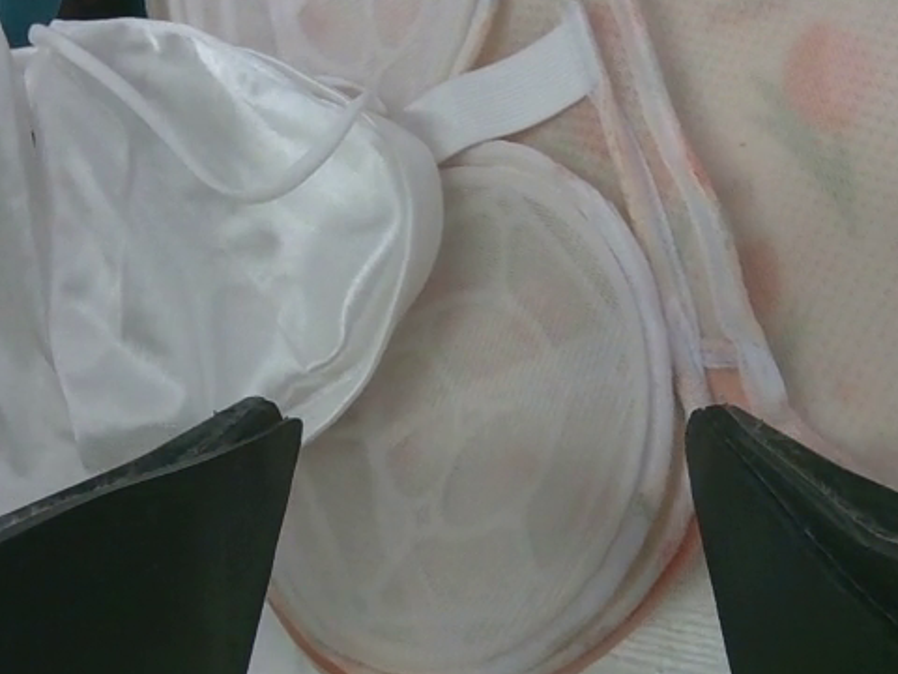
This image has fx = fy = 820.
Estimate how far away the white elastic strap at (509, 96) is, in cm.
24.4
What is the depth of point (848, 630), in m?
0.083
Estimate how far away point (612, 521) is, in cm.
19.1
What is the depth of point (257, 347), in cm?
23.9
